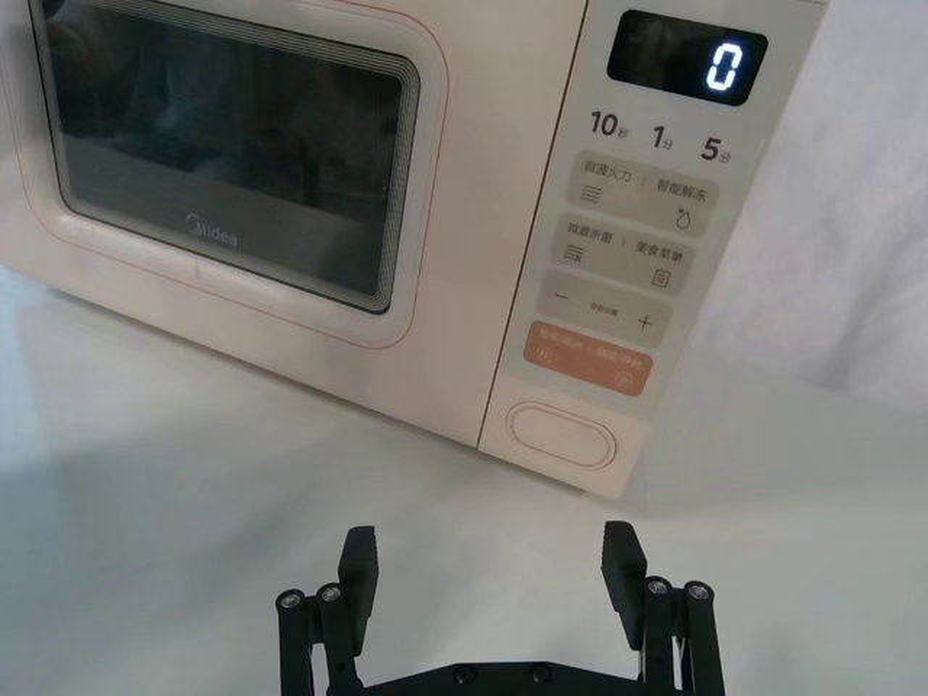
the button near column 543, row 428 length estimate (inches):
2.3
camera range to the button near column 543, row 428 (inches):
11.7
